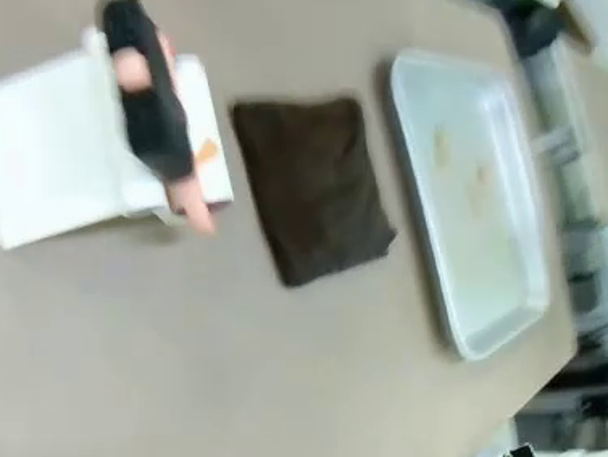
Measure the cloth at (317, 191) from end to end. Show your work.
Actual size ~ 15.9 cm
Endpoints: (293, 103), (339, 270)
Size in the image = sqrt((339 - 293)**2 + (270 - 103)**2) = 173 px
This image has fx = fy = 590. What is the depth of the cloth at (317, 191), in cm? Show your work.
Depth = focal length * actual size / size in the image = 590 * 15.9 / 173 = 54.2 cm
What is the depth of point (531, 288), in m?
0.825
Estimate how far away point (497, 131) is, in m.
0.814
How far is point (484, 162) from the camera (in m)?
0.781
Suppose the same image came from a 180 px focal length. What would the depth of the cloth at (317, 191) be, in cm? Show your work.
Depth = focal length * actual size / size in the image = 180 * 15.9 / 173 = 16.5 cm
